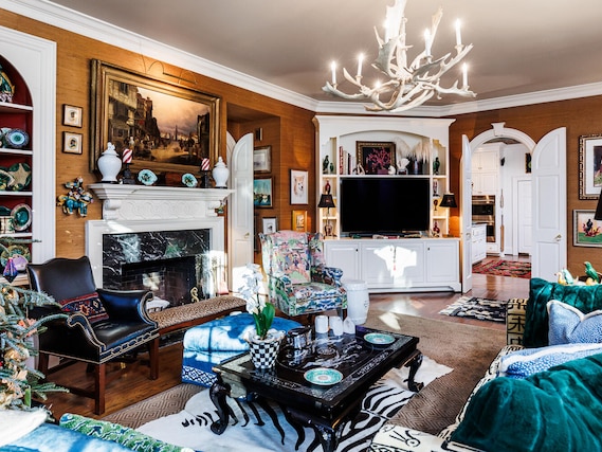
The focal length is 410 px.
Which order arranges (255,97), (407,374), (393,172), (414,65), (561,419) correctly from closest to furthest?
(561,419), (414,65), (407,374), (255,97), (393,172)

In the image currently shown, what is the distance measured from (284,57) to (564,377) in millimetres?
4113

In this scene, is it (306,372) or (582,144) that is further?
(582,144)

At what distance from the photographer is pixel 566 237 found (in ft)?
18.7

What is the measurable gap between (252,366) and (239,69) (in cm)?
369

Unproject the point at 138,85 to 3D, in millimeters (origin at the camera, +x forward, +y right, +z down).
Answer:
(3911, -1584, -1367)

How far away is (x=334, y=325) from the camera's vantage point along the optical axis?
2.77m

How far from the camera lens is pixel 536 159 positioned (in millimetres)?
5875

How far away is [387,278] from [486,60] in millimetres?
3112

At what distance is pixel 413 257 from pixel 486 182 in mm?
5589

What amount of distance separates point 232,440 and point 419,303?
383 cm

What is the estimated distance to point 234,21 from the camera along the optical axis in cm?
357

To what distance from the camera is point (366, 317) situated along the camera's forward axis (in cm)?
470

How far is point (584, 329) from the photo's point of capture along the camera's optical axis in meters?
1.94

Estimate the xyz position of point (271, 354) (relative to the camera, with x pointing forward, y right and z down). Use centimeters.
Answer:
(222, -16, 70)

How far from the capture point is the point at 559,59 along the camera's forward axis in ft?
15.0

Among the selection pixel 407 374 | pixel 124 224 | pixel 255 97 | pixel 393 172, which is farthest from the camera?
pixel 393 172

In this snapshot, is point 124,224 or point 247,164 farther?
point 247,164

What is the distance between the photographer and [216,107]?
4.69m

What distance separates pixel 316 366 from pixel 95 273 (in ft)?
7.66

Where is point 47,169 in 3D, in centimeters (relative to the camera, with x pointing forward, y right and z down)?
(324, -206, -45)

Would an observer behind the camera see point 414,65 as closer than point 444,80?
Yes

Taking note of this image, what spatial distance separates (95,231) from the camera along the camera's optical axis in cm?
356
